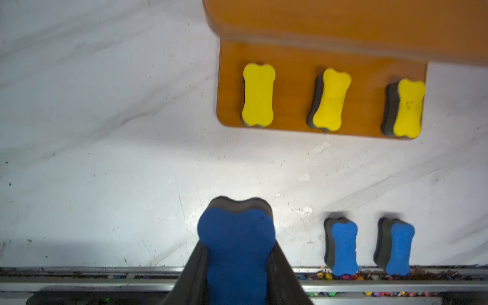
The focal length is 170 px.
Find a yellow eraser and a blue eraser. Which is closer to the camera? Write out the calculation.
Yellow eraser: at (260, 74), depth ≈ 21.3 cm
Blue eraser: at (341, 229), depth ≈ 23.7 cm
Comparison: 21.3 < 23.7
Closer to the camera: yellow eraser
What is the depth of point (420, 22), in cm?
10.4
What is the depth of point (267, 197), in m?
0.249
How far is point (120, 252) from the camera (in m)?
0.238
